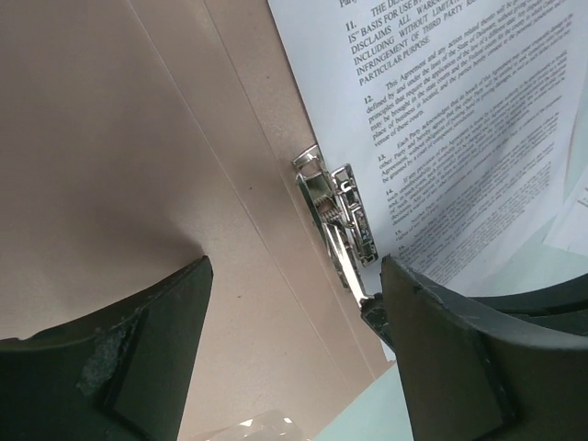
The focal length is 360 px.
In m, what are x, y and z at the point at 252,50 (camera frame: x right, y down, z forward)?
(-0.015, -0.061, 0.126)

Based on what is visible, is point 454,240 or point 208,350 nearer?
point 208,350

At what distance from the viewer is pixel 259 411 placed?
20.6cm

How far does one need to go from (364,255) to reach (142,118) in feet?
0.438

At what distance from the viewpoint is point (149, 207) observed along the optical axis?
0.417 feet

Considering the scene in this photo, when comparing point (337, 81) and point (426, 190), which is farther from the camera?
point (426, 190)

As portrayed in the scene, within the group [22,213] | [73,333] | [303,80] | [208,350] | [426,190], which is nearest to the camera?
[73,333]

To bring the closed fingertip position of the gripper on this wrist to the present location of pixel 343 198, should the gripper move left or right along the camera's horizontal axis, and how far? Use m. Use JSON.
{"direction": "right", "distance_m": 0.026}

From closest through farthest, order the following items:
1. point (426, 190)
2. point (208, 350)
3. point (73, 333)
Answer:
point (73, 333), point (208, 350), point (426, 190)

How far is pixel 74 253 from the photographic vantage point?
0.119m

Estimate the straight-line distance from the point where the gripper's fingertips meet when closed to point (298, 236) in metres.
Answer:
0.024

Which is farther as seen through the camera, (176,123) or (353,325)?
(353,325)

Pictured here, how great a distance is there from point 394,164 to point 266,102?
0.083 meters

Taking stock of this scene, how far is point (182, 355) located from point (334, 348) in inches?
5.01

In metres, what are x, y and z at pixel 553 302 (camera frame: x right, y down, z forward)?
(0.132, 0.041, 0.179)

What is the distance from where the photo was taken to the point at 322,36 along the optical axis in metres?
0.138

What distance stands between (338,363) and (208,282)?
12.4 centimetres

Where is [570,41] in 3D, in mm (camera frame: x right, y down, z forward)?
(181, -118, 231)

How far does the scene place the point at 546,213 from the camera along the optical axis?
0.322 m

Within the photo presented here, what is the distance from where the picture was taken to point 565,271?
41.9 cm

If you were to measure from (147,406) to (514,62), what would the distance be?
0.249 meters

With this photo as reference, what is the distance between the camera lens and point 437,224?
23.3cm

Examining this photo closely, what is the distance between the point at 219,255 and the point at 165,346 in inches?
2.11

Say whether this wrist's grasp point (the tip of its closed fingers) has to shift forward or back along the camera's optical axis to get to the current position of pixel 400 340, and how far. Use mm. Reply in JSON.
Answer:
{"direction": "back", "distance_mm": 25}

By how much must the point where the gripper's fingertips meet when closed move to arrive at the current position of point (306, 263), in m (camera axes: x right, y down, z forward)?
(0.008, 0.003, 0.031)

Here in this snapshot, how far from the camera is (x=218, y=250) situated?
14.9 cm

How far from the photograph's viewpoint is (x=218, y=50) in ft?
0.393
